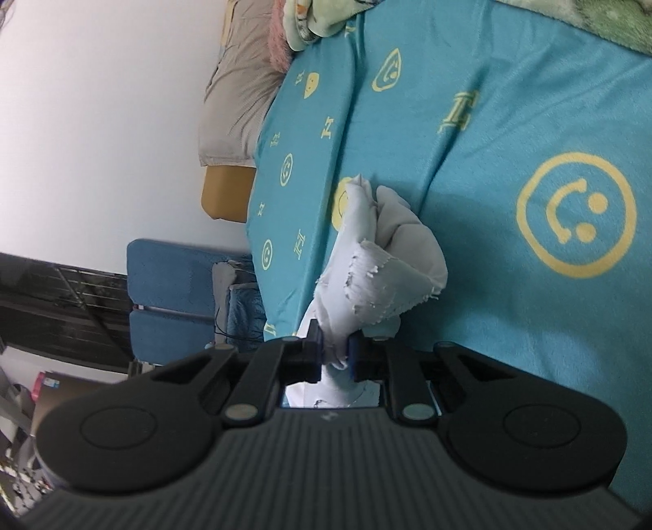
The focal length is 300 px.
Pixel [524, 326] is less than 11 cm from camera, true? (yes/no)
no

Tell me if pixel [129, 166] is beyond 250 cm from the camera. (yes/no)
no

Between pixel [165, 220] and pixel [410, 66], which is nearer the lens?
pixel [410, 66]

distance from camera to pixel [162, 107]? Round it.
97 cm

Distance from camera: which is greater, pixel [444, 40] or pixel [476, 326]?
pixel [444, 40]

